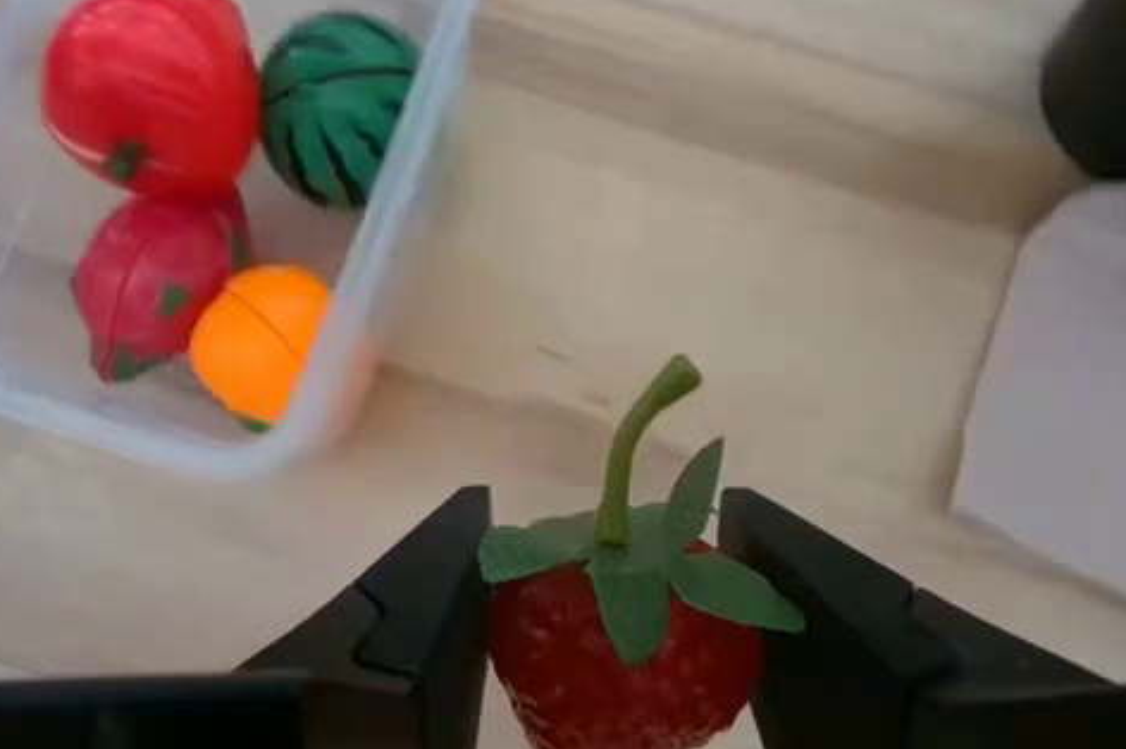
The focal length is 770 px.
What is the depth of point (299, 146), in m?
0.229
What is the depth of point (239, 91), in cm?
21.6
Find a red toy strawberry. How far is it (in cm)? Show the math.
Pixel: (633, 611)
Edges: (565, 517), (742, 704)
Size in pixels = sqrt((742 - 565)^2 + (704 - 517)^2) = 257 px
Real size ≈ 3.0 cm
Depth = focal length * real size / size in pixels = 770 * 3.0 / 257 = 9.0 cm
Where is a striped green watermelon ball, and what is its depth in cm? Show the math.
Pixel: (342, 60)
Edges: (298, 189), (356, 15)
Size in pixels = sqrt((356 - 298)^2 + (189 - 15)^2) = 183 px
Real size ≈ 5.5 cm
Depth = focal length * real size / size in pixels = 770 * 5.5 / 183 = 23.1 cm
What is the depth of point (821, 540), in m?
0.088
